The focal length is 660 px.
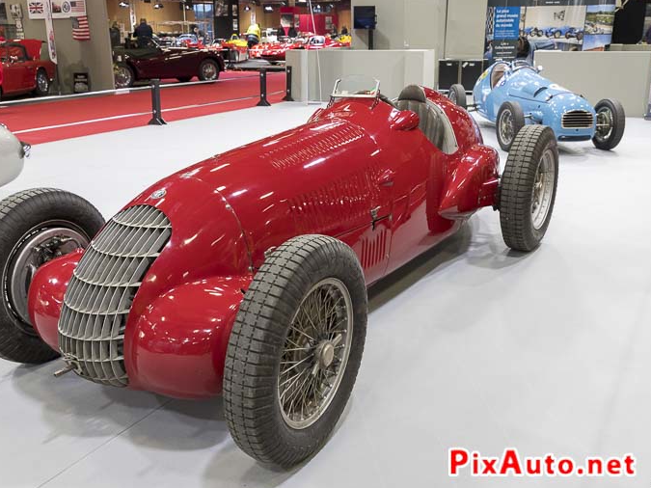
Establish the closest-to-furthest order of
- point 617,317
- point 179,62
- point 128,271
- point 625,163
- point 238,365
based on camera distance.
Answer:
point 238,365, point 128,271, point 617,317, point 625,163, point 179,62

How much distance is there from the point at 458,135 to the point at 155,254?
2.73m

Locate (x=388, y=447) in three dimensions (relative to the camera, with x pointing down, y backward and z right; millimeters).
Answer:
(823, -2667, 252)

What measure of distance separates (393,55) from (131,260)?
12211 millimetres

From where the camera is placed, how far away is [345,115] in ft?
13.4

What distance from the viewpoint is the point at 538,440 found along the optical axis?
8.95 ft

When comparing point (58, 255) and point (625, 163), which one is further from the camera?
point (625, 163)

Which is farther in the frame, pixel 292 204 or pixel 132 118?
pixel 132 118

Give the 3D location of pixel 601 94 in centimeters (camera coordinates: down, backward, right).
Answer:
(-276, -1233, 507)

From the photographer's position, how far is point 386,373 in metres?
3.25

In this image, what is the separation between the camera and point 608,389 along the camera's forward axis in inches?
123

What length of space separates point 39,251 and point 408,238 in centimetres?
207

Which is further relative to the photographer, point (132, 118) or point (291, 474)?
point (132, 118)

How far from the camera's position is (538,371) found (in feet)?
10.7

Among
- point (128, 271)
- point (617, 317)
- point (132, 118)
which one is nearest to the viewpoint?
point (128, 271)

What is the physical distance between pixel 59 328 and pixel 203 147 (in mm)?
6773

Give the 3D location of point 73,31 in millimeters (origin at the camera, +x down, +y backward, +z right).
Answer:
(-5488, -16821, -6496)

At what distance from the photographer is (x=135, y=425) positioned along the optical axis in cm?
278

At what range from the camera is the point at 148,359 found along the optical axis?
2438 millimetres

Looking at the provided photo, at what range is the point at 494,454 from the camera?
8.66 feet

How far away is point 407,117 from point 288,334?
204 cm

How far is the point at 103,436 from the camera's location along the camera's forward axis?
2707 mm

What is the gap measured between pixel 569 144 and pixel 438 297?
6.12 meters
